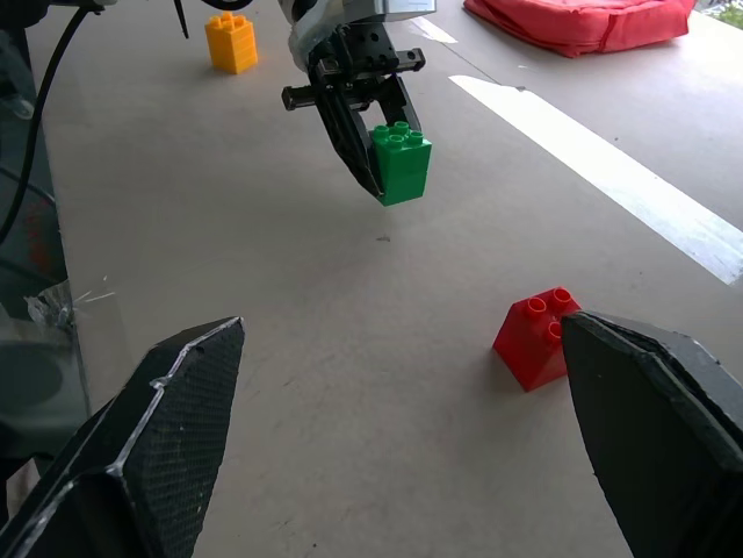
If a robot used the green cube located at (403, 150)'s position as its estimate of where the red cube located at (527, 343) is, which way would that estimate be off in the image, left or right?
A. left
B. right
A

Nudging the yellow-orange cube located at (230, 37) so it sits nearer the image's vertical centre line means moving it which way, left or right?
A. left
B. right
B

If the picture were mirrored vertically, on which side of the red cube located at (527, 343) would the green cube located at (403, 150) show up, right or left?
A. left
B. right
A

With only the camera's flash as light, would the yellow-orange cube located at (230, 37) receive more flash light than the green cube located at (403, 150)?
A. no
B. yes
A

